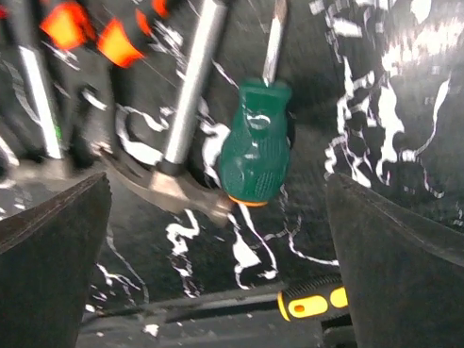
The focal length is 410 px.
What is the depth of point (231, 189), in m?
0.198
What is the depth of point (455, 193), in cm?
20.6
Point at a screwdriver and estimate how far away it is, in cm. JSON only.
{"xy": [311, 300], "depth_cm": 23.7}
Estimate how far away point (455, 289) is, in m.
0.066
